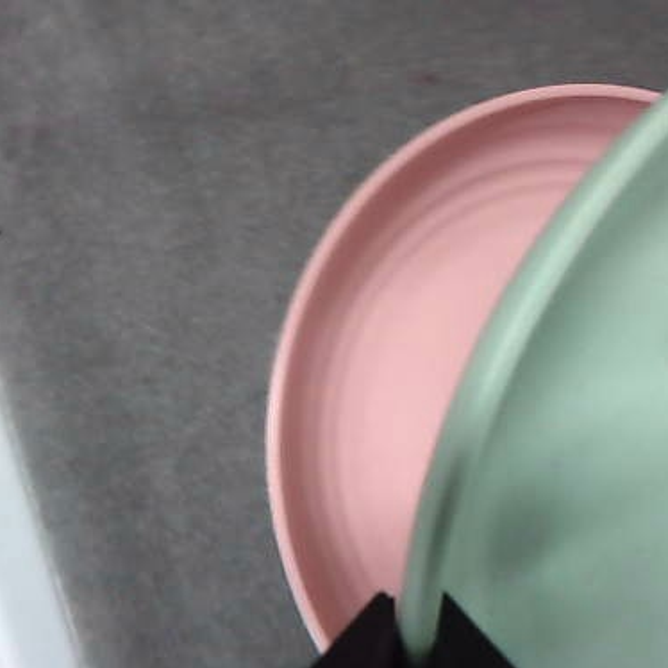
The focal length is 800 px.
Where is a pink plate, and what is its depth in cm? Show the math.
Position in the image: (402, 281)
Edges: (284, 560), (526, 92)
Apparent size = √((526 − 284)² + (560 − 92)²) = 527 px
True size ≈ 14.0 cm
Depth = focal length × true size ÷ apparent size = 800 × 14.0 ÷ 527 = 21.3 cm
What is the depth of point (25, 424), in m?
0.22
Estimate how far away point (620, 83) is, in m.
0.27
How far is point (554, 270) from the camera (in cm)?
10.1
